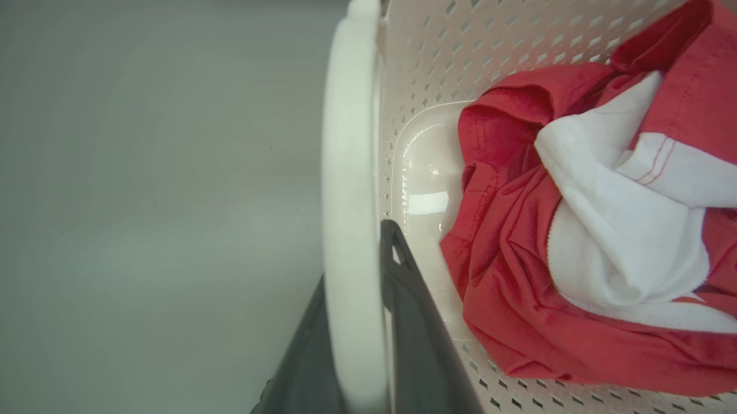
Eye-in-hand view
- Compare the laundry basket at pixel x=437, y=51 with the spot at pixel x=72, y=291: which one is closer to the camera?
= laundry basket at pixel x=437, y=51
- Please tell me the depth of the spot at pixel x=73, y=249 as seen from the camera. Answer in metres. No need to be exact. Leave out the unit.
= 0.32
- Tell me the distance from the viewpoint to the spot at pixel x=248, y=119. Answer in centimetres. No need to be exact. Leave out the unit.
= 36
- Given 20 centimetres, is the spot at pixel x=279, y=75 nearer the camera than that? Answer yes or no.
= no
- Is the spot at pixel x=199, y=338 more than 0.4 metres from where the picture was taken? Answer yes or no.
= no
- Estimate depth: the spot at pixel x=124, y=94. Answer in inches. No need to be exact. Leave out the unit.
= 14
